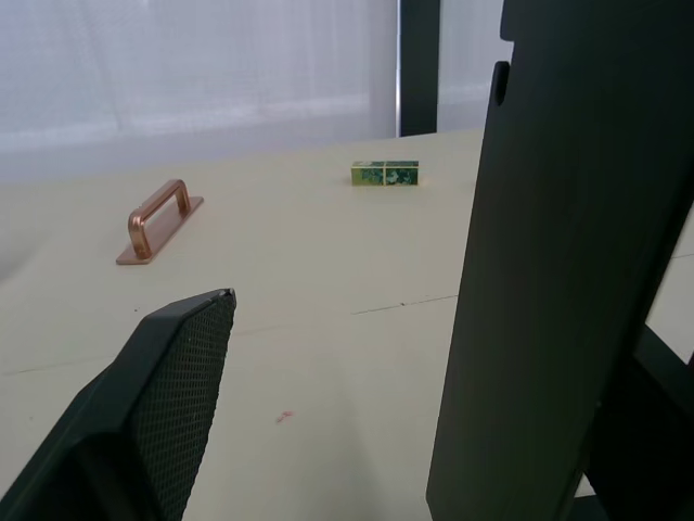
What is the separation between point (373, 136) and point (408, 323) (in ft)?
1.952

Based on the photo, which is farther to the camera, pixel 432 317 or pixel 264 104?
pixel 264 104

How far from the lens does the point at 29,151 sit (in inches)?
26.95

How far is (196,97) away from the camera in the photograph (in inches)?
27.33

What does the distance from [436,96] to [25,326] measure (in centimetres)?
68.0

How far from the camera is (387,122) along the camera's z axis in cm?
77.7

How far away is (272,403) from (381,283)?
118 mm

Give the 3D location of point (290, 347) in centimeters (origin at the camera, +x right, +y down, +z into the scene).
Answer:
(-3.0, 4.9, 24.2)

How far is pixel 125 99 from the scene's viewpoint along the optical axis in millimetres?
675

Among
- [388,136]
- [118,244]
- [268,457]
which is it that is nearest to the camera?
[268,457]

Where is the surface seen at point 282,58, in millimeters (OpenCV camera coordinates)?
(-98, -334, 693)

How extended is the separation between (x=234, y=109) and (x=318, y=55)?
16.5 centimetres

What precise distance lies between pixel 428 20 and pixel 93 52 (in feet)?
1.717

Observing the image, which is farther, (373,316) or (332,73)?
(332,73)

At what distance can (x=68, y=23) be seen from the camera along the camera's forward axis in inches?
24.19

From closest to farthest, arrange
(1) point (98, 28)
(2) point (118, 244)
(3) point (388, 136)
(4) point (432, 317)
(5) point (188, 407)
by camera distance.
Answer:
(5) point (188, 407) → (4) point (432, 317) → (2) point (118, 244) → (1) point (98, 28) → (3) point (388, 136)

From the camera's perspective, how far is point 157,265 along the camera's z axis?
33.8cm

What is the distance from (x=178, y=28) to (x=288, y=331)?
1.963 ft

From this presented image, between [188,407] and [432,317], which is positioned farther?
[432,317]

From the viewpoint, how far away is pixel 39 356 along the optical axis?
25.1 cm

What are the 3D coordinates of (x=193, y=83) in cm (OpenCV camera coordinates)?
(-24.0, -28.8, 68.3)

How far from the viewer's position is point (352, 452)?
18.1cm

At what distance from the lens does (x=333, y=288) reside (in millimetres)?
292
